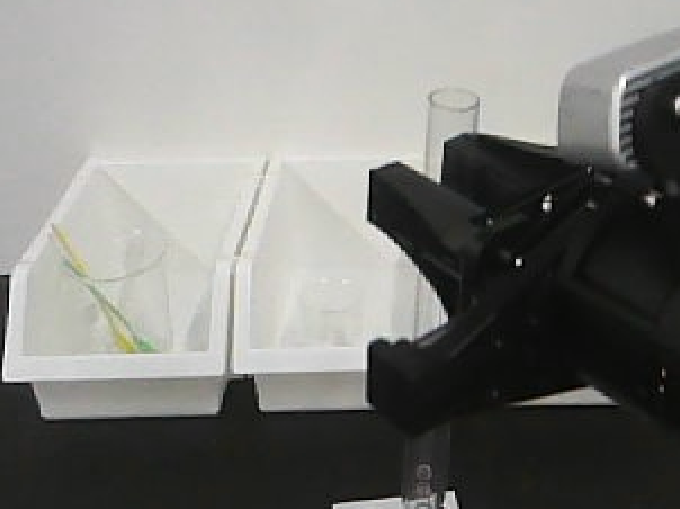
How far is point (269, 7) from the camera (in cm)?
91.8
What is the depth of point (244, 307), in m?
0.801
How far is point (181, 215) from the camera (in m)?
0.979
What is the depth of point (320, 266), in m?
1.004
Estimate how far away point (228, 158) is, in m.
0.965
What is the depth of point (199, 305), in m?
0.960
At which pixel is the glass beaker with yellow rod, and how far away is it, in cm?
(127, 273), 98.5 cm
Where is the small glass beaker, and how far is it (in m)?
(332, 305), 0.944 m
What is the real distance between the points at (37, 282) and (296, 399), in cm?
20.9
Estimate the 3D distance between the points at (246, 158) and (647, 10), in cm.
36.7
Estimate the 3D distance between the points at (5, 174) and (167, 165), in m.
0.151
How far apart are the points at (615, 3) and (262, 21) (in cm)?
29.6
